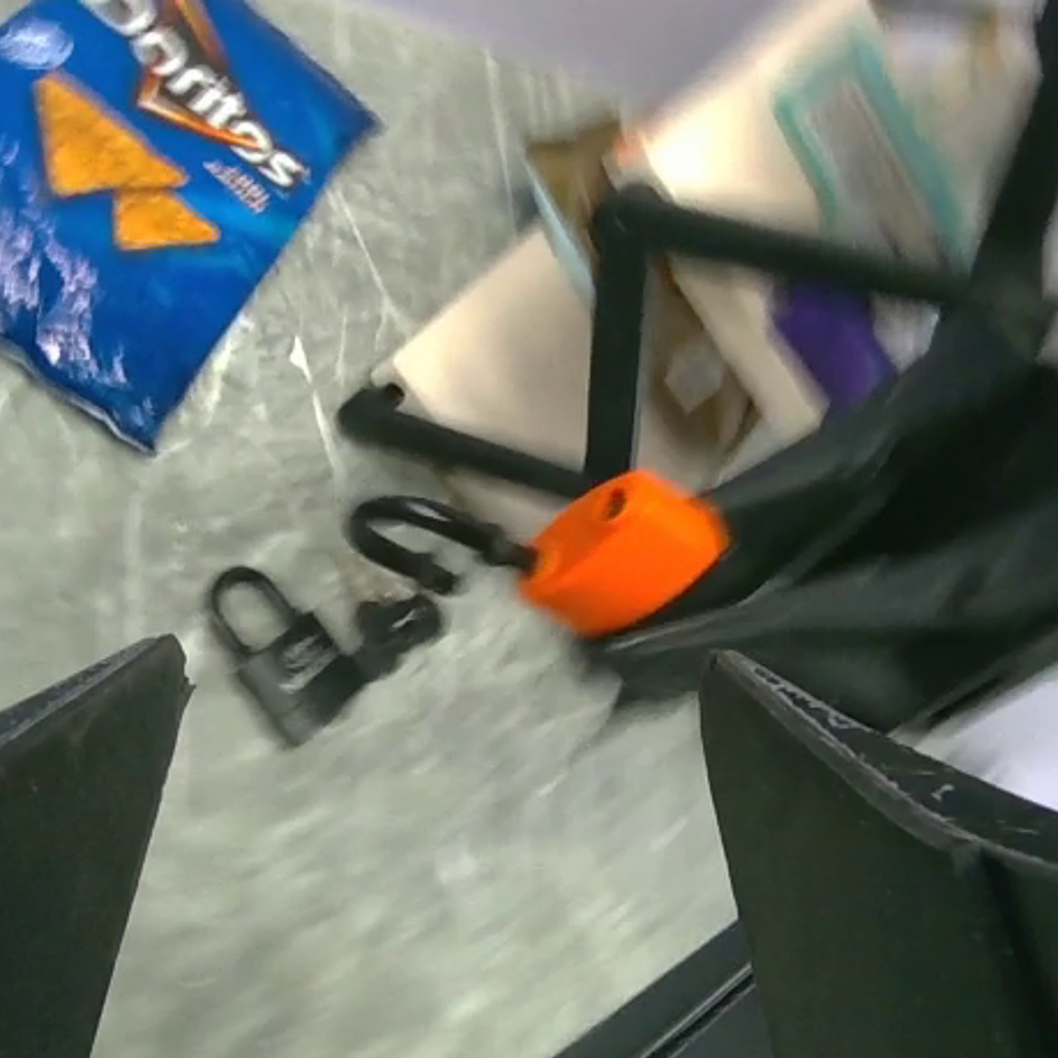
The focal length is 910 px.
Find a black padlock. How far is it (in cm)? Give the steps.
Location: (298, 678)
Opposite edges: (220, 574), (334, 720)
Span in pixels = √((334 - 220)² + (720 - 574)²) = 185 px
True span ≈ 9.1 cm
Distance from the camera = focal length · true span / span in pixels = 910 · 9.1 / 185 = 44.8 cm
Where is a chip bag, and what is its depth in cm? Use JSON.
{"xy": [102, 178], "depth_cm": 43.4}
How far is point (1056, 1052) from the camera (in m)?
0.06
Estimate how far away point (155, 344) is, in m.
0.44
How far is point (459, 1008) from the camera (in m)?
0.46
